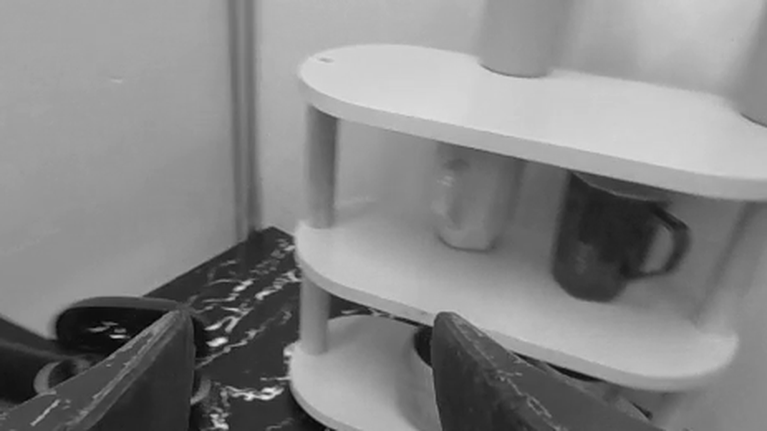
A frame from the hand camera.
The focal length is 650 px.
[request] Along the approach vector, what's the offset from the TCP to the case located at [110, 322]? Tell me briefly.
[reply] Looks like 3.9 cm.
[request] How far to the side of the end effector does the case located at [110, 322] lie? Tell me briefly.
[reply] Looks like 6.7 cm to the left.
